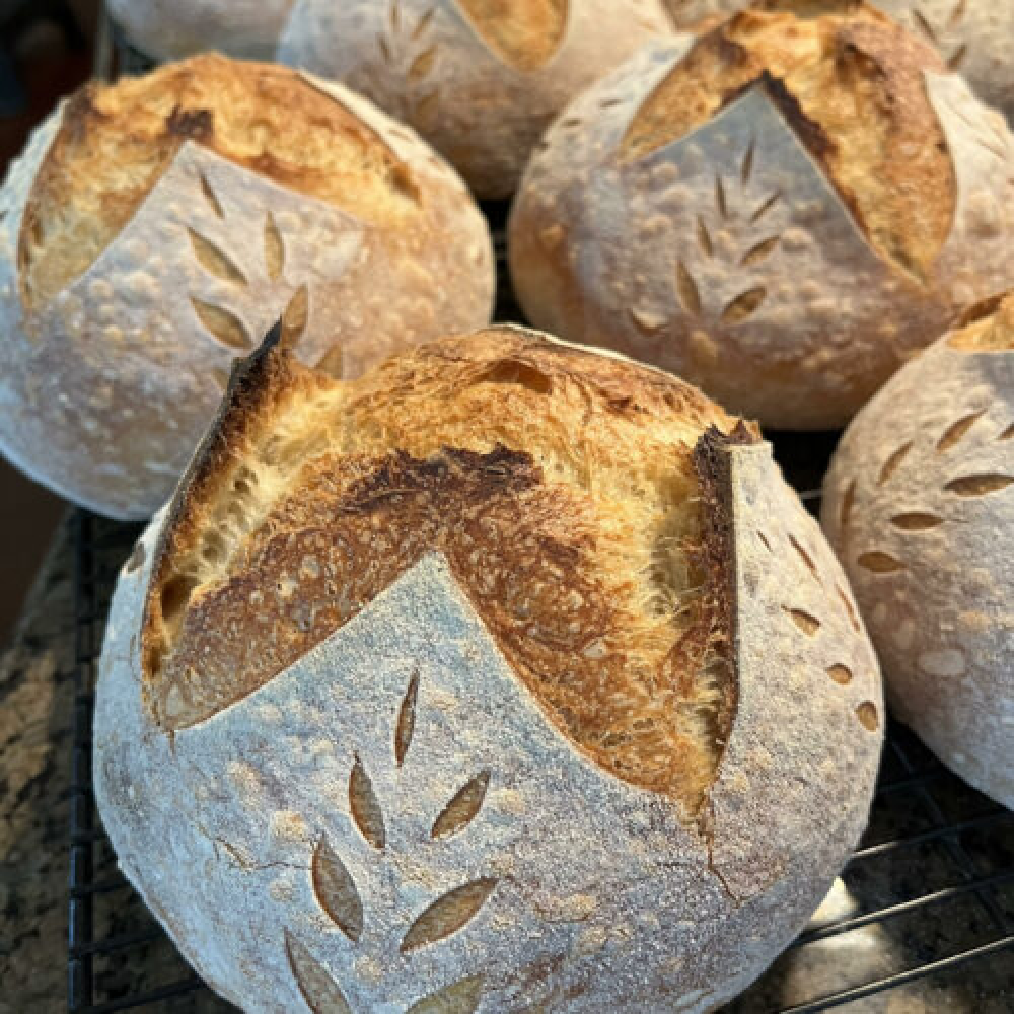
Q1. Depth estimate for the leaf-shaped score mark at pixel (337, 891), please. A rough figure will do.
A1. roughly 42 cm

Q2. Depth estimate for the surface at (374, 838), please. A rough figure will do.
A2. roughly 41 cm

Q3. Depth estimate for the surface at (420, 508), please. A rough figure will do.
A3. roughly 44 cm

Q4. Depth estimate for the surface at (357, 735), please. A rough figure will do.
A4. roughly 42 cm

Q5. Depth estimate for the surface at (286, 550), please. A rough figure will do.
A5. roughly 44 cm

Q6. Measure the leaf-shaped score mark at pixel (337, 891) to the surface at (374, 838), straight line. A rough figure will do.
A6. roughly 2 cm

